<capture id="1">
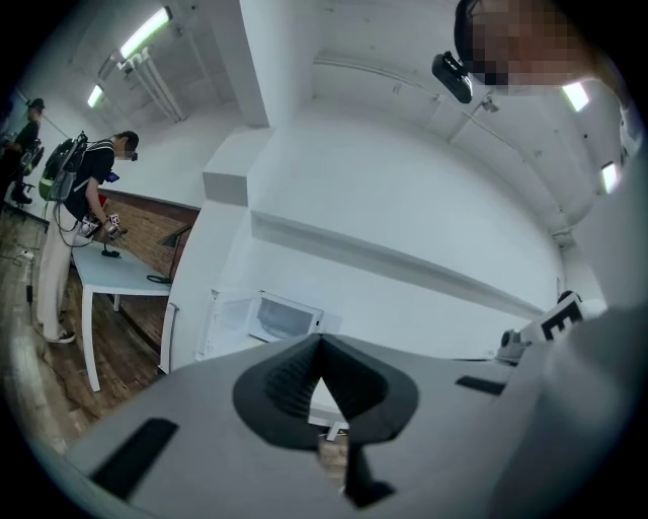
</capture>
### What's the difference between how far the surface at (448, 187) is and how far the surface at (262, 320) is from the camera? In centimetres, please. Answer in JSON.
{"value_cm": 29.5}

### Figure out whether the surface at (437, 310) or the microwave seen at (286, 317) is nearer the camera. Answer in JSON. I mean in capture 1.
{"value": "microwave seen at (286, 317)"}

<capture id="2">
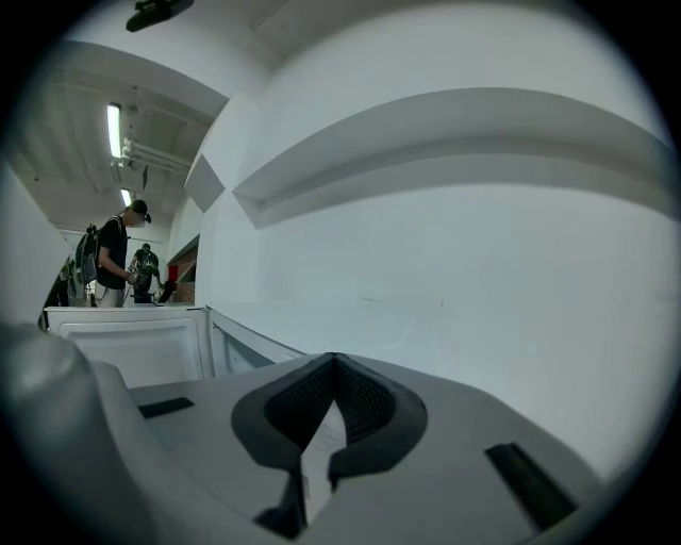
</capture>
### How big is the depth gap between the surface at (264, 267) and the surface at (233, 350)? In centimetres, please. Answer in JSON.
{"value_cm": 32.9}

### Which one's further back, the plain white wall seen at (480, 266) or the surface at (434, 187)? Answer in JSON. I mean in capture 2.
{"value": "surface at (434, 187)"}

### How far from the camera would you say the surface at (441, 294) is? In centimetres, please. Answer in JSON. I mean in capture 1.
{"value_cm": 105.4}

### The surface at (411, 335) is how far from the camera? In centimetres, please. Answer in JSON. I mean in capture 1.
{"value_cm": 98.2}

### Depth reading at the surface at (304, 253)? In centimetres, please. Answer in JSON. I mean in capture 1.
{"value_cm": 108.7}

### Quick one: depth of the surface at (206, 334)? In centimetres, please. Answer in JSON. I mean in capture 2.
{"value_cm": 29.0}

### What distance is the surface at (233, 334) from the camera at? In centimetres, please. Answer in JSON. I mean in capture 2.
{"value_cm": 23.0}

